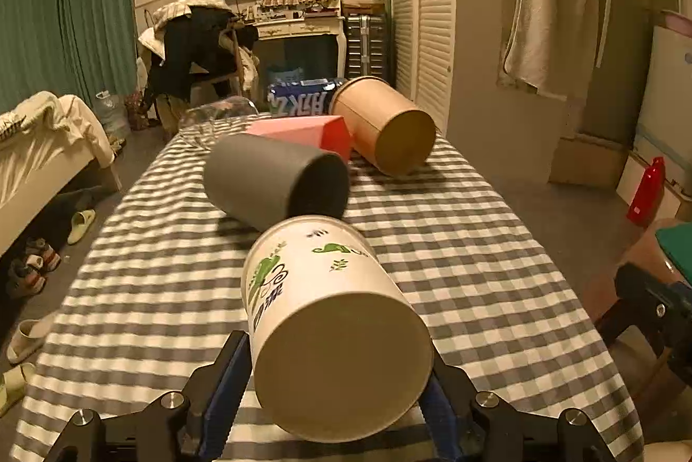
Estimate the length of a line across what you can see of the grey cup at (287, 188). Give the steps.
True size ≈ 11.4 cm
Edges: (203, 173), (348, 199)
Size in the image = sqrt((348 - 203)^2 + (199 - 173)^2) = 147 px
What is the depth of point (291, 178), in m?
0.19
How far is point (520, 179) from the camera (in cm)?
133.5
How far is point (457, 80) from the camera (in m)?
1.06
